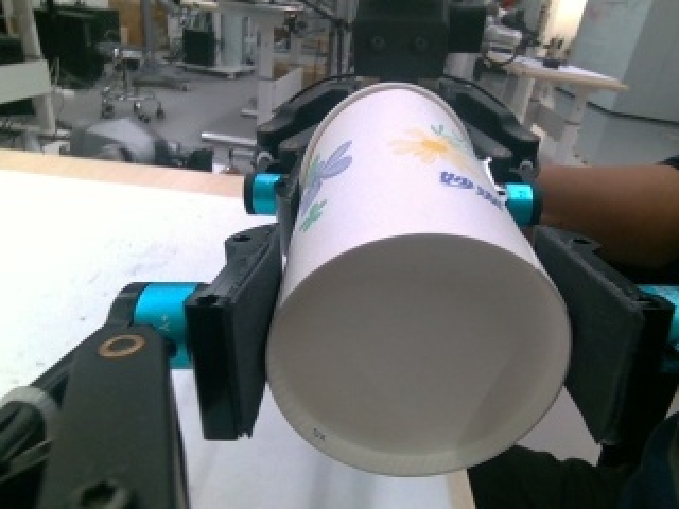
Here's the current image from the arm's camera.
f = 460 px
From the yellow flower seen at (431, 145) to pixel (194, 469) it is 19.0 centimetres.
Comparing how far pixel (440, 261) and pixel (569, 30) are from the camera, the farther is pixel (569, 30).
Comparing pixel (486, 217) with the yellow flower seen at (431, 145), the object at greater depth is the yellow flower seen at (431, 145).
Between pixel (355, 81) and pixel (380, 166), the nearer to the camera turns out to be pixel (380, 166).
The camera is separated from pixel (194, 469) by 21.8 centimetres.
